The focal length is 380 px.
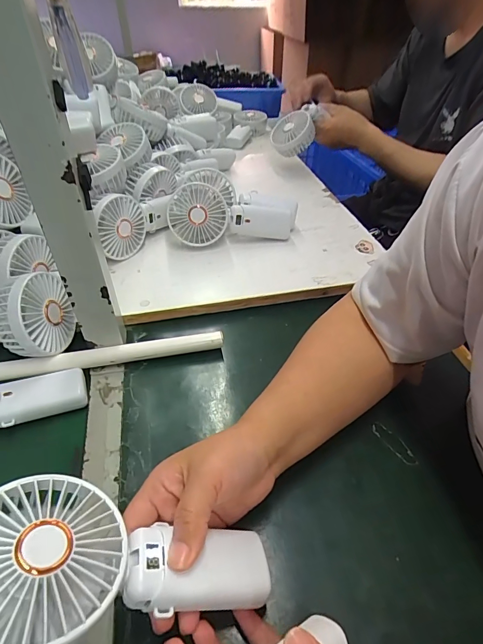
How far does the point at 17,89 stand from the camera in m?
0.25

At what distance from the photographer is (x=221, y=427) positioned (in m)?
0.37

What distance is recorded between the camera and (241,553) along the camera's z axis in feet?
0.82

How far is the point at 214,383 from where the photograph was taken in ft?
1.34

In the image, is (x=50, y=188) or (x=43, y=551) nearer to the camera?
(x=43, y=551)

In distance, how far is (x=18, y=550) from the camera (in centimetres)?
19.1

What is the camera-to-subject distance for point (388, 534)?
0.988 feet

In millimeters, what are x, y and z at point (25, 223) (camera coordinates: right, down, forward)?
(-263, -120, 458)

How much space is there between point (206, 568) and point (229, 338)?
263mm

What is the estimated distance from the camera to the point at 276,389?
1.059ft

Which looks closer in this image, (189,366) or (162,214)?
(189,366)

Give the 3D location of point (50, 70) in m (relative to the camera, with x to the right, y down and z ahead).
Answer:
(-0.130, -0.172, 0.257)

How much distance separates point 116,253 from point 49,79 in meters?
0.28

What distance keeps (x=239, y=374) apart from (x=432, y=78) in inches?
33.00

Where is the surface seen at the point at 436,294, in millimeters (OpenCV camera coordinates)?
(150, -21, 290)

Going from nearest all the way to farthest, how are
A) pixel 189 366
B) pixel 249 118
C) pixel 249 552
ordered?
pixel 249 552, pixel 189 366, pixel 249 118

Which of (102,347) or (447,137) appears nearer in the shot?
(102,347)

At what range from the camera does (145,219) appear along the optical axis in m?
0.55

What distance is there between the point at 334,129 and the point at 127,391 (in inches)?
26.68

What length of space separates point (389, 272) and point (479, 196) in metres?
0.10

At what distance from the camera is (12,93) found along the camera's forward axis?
247 mm

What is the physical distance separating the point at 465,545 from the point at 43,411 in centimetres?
38.9

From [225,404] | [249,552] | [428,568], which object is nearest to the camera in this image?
[249,552]
